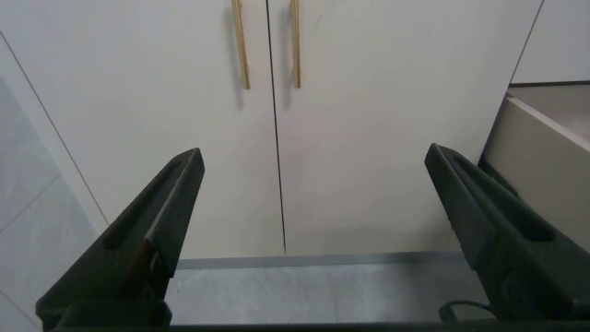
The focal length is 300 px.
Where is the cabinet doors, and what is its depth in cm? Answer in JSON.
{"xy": [370, 138], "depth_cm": 57.1}
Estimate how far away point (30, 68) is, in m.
0.482
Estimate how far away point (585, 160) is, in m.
0.403
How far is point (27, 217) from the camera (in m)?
0.528
